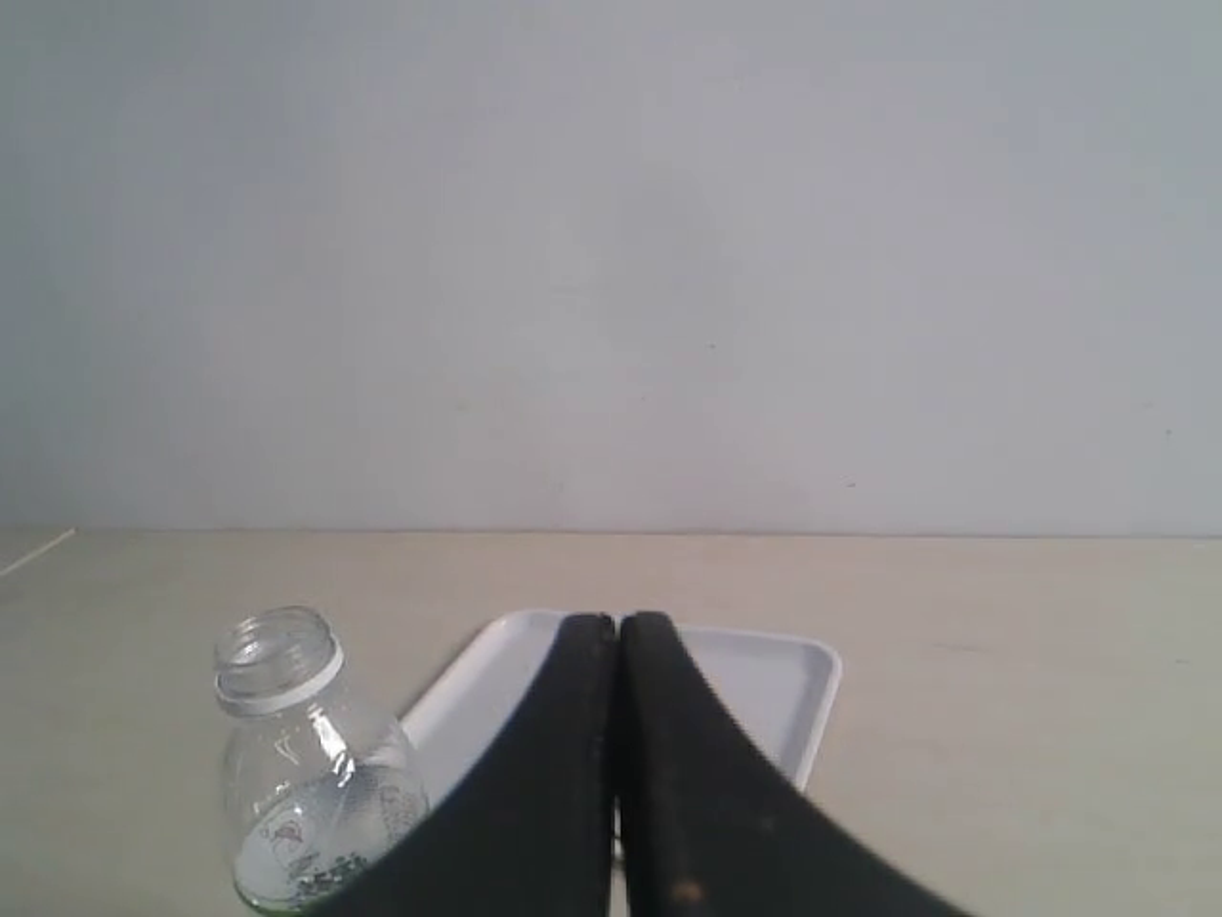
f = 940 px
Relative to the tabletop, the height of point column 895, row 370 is 13 cm.
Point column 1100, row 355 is 13 cm above the tabletop.
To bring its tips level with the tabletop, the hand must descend 31 cm.
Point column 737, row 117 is 32 cm above the tabletop.
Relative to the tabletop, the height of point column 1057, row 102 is 30 cm.
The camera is 39 cm above the tabletop.
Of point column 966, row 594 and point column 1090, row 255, point column 966, row 594 is lower.
